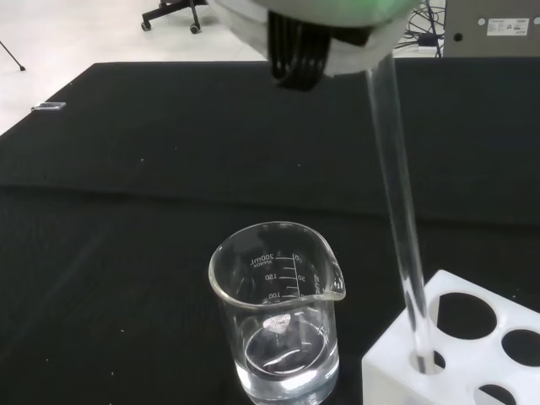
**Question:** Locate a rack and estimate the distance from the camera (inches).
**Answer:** (460, 355), 9 in

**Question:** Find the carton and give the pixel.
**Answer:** No carton in this image

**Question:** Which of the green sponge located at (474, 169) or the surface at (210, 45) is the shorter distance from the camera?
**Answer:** No green sponge visible

